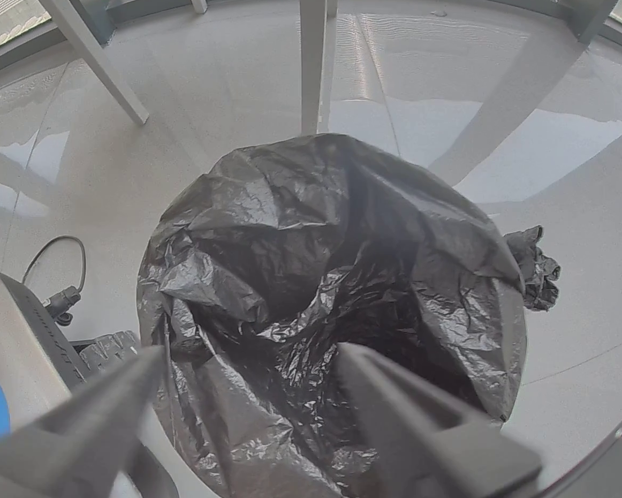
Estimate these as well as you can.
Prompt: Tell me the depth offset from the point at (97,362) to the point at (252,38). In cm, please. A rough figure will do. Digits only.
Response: 24

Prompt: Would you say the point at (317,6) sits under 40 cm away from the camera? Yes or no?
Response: yes

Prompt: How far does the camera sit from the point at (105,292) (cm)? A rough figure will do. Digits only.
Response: 37

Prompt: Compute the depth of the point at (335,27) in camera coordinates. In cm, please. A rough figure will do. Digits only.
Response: 49

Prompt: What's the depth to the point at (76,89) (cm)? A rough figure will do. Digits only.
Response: 44

